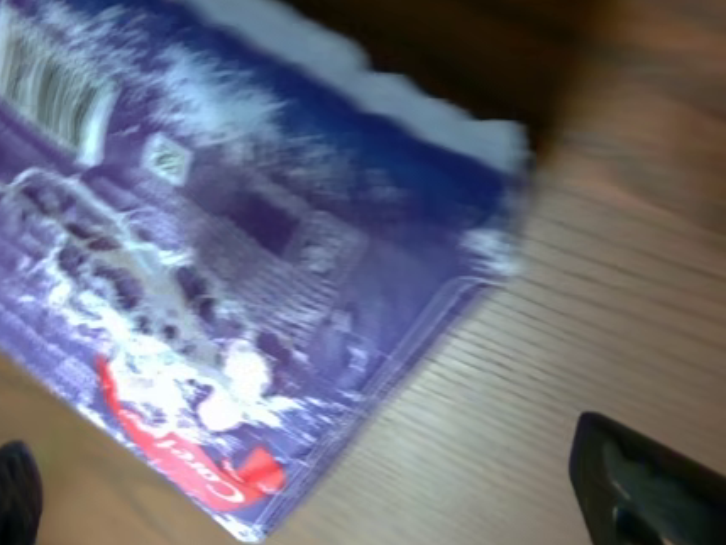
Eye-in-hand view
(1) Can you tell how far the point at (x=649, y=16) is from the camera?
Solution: 115 mm
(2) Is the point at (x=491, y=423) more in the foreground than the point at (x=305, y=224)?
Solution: No
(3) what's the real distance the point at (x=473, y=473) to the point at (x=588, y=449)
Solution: 94 mm
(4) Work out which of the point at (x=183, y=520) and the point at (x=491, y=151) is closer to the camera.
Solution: The point at (x=491, y=151)
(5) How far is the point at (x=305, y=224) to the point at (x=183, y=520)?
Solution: 229 mm
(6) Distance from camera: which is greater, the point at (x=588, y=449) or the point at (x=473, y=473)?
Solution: The point at (x=473, y=473)
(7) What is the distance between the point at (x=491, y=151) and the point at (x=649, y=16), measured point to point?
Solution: 45 mm
